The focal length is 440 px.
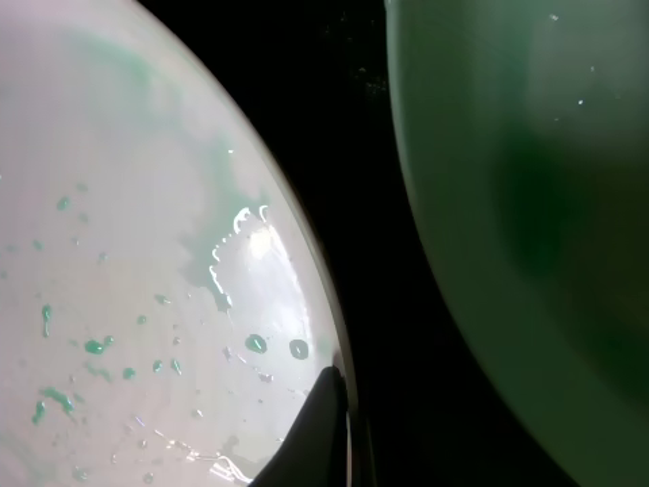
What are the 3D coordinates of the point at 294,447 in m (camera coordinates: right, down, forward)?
(-0.005, 0.032, 0.068)

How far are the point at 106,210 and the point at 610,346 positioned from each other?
113 mm

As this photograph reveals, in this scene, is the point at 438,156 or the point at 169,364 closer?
the point at 438,156

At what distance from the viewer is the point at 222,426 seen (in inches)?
4.52

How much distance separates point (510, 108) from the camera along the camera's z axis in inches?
2.99

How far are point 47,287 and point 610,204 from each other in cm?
13.3

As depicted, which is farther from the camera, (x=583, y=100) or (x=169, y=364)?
(x=169, y=364)

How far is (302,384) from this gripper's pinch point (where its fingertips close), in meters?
0.012

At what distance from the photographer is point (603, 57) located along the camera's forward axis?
0.226 feet

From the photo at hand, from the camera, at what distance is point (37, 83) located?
0.341 ft

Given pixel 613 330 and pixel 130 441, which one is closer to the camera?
pixel 613 330

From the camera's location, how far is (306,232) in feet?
0.307

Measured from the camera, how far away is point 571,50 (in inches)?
2.75

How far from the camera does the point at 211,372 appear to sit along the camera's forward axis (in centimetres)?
11.1

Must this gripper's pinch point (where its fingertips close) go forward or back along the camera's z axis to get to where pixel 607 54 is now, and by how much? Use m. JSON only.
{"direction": "back", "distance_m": 0.026}

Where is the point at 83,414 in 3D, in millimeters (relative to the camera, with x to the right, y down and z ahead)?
(-70, 50, 130)

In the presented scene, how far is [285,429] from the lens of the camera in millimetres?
108

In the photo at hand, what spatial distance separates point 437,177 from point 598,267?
0.110ft

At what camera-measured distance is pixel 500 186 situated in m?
0.080

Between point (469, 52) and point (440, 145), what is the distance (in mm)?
17

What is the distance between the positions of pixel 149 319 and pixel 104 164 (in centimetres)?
3.9

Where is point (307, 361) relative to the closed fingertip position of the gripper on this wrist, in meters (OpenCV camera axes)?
(-0.008, -0.007, 0.006)

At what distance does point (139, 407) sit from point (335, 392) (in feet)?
0.224

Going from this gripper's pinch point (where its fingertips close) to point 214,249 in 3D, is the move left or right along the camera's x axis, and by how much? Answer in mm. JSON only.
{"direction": "left", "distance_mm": 29}

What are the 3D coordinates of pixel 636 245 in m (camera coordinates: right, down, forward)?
(0.055, 0.000, 0.075)
